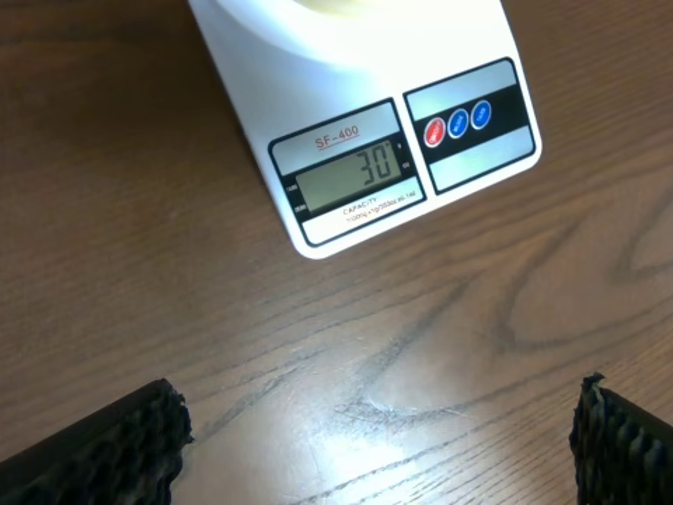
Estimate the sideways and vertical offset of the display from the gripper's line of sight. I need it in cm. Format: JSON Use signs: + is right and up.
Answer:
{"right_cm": -1.0, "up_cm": 0.8}
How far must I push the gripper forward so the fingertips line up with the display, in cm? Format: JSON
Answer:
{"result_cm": 15.3}
